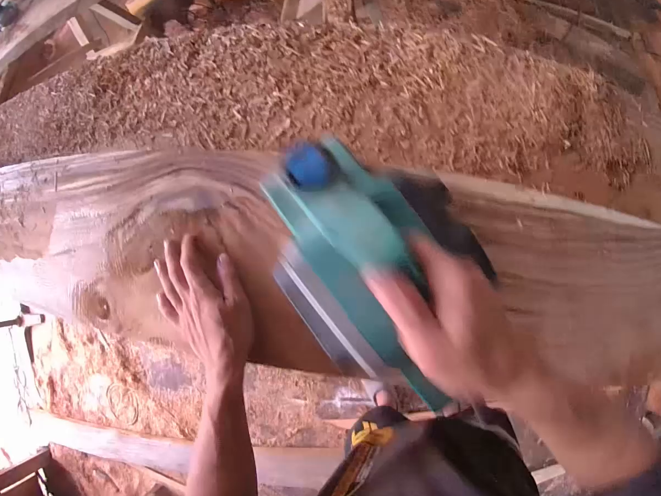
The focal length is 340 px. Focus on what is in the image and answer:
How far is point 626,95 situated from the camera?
41.6 centimetres

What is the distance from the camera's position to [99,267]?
1.347 ft

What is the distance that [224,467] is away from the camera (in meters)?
0.291

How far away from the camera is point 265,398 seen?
4.290 ft

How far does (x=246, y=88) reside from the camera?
1.516 feet

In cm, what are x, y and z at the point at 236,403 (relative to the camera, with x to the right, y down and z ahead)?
(-10.6, 16.5, 32.9)

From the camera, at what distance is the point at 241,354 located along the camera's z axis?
34.5 cm

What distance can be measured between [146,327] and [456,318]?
1.271ft

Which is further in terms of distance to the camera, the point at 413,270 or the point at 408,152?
the point at 408,152

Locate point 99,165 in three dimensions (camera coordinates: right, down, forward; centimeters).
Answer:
(-36.1, -13.5, 42.6)

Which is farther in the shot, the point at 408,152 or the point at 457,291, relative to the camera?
the point at 408,152

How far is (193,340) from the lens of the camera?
35.5 cm

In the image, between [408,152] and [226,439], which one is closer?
[226,439]

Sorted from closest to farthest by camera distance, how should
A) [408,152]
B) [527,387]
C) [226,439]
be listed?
[527,387] < [226,439] < [408,152]

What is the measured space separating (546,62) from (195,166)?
57.2 cm

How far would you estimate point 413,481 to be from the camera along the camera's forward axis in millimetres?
309

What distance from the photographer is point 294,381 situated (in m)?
1.307

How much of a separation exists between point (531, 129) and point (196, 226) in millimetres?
486

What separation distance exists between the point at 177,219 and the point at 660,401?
234.2cm

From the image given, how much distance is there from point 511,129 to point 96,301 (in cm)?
65.5

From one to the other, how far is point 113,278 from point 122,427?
5.068 feet

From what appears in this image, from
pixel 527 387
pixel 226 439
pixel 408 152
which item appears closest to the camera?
pixel 527 387

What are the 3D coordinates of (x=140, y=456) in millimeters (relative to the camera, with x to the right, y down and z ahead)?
(-1019, 1024, 1297)
